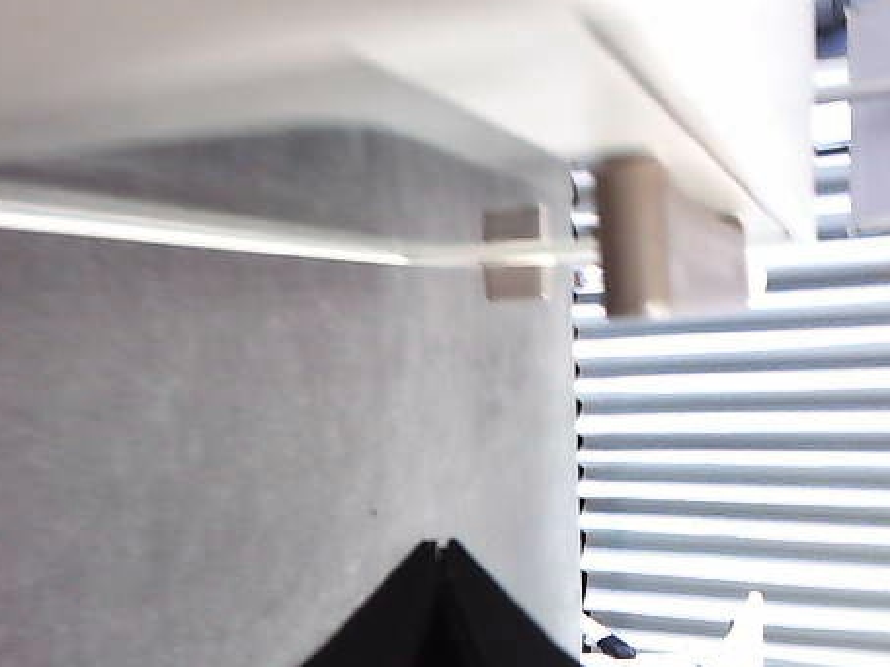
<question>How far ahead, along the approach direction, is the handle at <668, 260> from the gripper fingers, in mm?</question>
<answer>About 51 millimeters along the axis.</answer>
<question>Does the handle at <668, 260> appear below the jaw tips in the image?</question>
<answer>No.</answer>
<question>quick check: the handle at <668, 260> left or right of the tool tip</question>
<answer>My answer: right.</answer>
